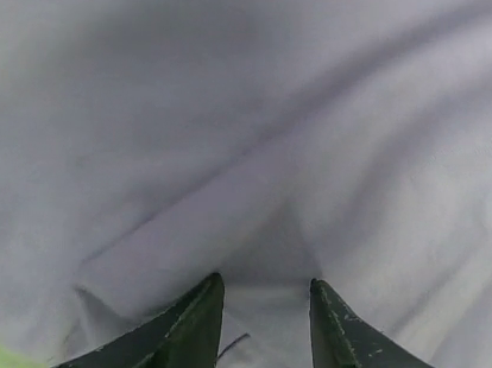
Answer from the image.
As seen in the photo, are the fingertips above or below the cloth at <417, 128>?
below

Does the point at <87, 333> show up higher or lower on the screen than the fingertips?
lower

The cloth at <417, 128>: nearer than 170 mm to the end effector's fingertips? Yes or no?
yes

